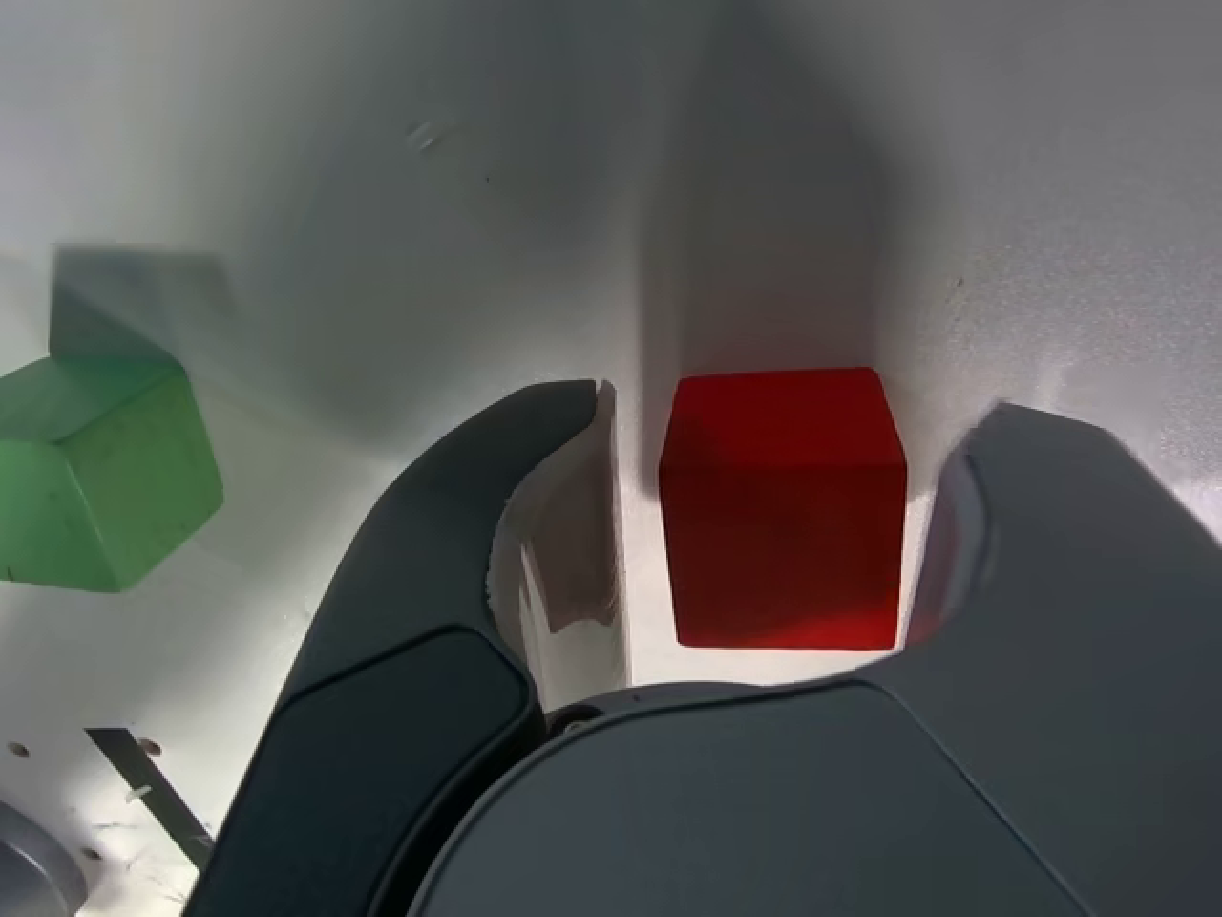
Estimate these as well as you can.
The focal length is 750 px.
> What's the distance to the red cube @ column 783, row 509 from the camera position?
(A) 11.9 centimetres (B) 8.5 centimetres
(A) 11.9 centimetres
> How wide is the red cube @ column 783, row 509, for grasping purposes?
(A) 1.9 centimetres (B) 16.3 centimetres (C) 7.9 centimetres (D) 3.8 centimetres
(D) 3.8 centimetres
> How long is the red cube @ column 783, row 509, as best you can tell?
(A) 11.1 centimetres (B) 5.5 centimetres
(B) 5.5 centimetres
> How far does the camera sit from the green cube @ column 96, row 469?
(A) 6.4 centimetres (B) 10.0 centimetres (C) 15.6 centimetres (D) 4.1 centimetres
(C) 15.6 centimetres
